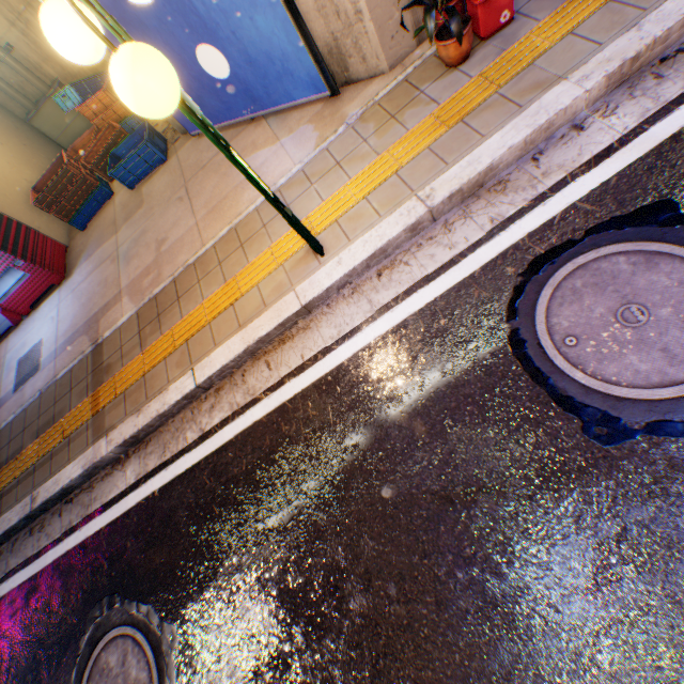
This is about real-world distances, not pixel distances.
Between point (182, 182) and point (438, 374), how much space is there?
15.9ft

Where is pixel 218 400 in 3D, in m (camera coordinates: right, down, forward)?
(-1.27, 0.60, 3.51)

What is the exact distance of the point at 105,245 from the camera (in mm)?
5656

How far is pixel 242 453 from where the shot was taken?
3162mm

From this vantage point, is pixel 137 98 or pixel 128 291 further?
pixel 128 291

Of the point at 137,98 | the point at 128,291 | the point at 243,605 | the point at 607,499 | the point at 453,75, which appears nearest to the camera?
the point at 137,98

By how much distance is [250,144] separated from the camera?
4570mm

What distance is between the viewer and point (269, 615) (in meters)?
2.54

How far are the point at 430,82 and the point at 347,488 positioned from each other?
12.6ft

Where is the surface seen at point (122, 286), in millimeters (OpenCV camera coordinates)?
(-3141, -787, 4891)

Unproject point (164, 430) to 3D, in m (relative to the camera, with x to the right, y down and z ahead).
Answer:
(-1.94, 0.96, 3.74)

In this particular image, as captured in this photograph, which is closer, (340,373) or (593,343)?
(593,343)

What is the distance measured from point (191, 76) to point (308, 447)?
4.66m

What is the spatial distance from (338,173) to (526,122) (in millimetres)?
1717

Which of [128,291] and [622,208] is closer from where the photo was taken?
[622,208]

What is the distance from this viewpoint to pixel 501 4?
299 centimetres

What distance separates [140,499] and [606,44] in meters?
5.77

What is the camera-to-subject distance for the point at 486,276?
2.65m

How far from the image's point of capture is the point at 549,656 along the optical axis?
179 cm

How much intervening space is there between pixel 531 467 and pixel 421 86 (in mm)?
3589

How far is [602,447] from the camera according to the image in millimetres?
1977

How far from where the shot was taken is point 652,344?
2029 millimetres

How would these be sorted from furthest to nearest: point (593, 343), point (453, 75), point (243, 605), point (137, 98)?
point (453, 75) → point (243, 605) → point (593, 343) → point (137, 98)
